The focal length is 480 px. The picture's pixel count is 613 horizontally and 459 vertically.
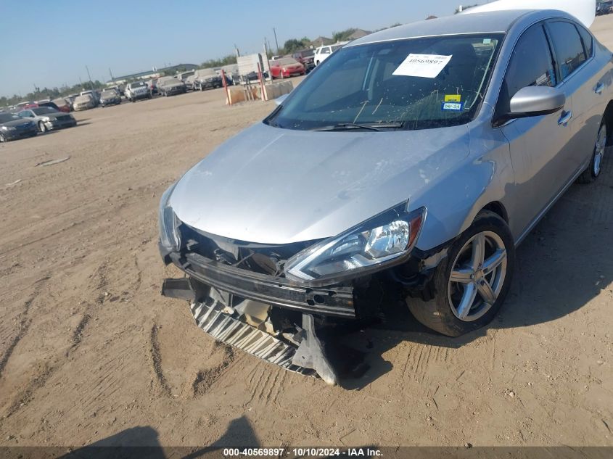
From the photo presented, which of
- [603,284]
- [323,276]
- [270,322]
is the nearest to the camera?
[323,276]

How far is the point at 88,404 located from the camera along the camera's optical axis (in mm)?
2730

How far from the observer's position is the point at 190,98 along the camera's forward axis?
3028cm

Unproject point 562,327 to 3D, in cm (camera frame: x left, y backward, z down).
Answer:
(-152, -283, 58)

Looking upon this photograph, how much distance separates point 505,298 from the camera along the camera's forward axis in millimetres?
3094

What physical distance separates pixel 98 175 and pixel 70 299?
5.43m

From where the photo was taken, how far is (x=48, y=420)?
8.70ft

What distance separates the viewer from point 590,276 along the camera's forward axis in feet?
10.8

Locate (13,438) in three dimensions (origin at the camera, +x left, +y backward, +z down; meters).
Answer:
(1.57, -2.55, 1.12)

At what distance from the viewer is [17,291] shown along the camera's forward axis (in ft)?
13.8

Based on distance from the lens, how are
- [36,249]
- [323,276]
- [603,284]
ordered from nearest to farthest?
1. [323,276]
2. [603,284]
3. [36,249]

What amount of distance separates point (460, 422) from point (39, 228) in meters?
5.54

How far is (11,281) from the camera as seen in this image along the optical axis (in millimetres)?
4418

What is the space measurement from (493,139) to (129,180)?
6488 millimetres

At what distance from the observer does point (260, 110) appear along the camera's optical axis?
15.3 m

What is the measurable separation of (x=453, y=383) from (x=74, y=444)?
2.01 meters

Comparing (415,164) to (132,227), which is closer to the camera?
(415,164)

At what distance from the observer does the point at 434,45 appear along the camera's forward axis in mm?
3369

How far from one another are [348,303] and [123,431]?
1.39m

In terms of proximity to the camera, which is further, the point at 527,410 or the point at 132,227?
the point at 132,227

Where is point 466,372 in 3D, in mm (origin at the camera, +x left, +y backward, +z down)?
(-862, -2580, 772)

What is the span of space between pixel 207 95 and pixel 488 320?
30.3 metres

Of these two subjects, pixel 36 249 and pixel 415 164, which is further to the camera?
pixel 36 249
